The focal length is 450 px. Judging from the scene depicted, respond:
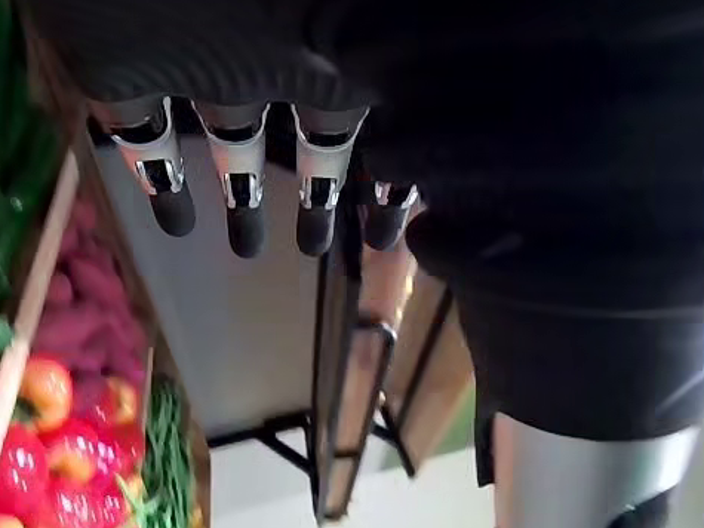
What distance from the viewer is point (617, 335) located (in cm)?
7.6

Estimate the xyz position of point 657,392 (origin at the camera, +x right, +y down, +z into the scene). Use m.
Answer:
(0.056, 0.024, 0.083)

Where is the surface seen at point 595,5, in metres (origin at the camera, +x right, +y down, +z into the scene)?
(0.027, -0.028, 0.054)

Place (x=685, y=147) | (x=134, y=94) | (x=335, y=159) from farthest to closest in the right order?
(x=335, y=159) > (x=134, y=94) > (x=685, y=147)

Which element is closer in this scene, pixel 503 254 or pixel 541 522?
pixel 503 254

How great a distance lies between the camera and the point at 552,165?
6.4 centimetres

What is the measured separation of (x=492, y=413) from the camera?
0.346 ft

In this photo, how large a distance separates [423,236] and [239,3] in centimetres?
4.8

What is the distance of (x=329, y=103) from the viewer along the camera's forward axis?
88mm

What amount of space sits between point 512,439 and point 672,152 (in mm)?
73

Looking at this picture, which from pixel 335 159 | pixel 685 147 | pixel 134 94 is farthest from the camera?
pixel 335 159

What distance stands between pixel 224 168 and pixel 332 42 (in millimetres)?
95

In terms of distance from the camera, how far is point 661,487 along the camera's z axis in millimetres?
100

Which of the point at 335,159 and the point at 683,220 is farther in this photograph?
the point at 335,159

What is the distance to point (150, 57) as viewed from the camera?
0.250 feet

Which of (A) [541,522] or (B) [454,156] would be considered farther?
(A) [541,522]

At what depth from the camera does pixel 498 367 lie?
9.5cm

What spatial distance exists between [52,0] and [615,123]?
80 mm

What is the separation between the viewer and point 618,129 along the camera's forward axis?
0.06 metres

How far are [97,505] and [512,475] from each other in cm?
50.0

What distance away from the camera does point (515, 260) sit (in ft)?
0.25

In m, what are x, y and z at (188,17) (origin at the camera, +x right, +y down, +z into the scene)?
(-0.024, -0.036, 0.069)

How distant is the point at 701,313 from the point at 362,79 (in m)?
0.07
